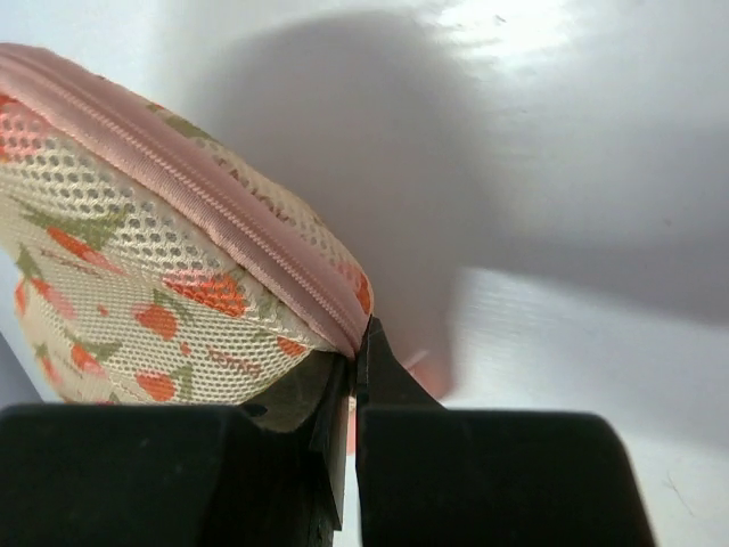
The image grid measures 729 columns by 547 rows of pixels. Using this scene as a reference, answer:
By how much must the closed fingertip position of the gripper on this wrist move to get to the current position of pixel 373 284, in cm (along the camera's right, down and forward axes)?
(0.5, -1.3, 4.3)

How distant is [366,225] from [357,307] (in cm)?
6.5

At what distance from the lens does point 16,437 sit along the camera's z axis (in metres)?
0.033

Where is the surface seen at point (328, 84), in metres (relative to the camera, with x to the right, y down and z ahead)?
(-0.016, -0.067, 0.160)

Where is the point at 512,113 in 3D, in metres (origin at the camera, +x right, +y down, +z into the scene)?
(0.041, -0.047, 0.133)

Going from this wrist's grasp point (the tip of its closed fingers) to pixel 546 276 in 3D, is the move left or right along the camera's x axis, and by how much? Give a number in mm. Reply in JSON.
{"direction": "right", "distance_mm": 63}

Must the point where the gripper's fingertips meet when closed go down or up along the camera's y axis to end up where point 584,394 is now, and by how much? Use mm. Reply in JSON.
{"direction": "down", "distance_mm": 27}

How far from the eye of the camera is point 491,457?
0.032m

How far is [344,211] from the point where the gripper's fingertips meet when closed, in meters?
0.055

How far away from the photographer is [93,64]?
225 millimetres

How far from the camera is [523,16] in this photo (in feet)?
0.394

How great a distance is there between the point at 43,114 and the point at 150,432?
10.4cm

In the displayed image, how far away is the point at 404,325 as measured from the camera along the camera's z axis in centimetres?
19.4

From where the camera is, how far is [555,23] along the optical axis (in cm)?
11.7

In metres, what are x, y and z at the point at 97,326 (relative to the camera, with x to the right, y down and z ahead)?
(-0.099, 0.020, 0.158)

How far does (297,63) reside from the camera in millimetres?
163

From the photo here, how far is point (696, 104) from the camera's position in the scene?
4.30 inches

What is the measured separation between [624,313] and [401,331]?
88mm

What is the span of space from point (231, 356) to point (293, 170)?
84 mm

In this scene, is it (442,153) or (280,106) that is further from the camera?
(280,106)

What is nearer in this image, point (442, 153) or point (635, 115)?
point (635, 115)

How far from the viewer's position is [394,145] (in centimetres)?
15.8

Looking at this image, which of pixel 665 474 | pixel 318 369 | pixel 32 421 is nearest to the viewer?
pixel 32 421

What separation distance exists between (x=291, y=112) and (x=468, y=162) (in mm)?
74

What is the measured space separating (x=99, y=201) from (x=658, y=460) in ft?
0.643

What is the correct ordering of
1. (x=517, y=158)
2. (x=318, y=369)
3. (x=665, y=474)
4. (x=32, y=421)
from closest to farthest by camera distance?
1. (x=32, y=421)
2. (x=318, y=369)
3. (x=517, y=158)
4. (x=665, y=474)

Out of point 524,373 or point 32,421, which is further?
point 524,373
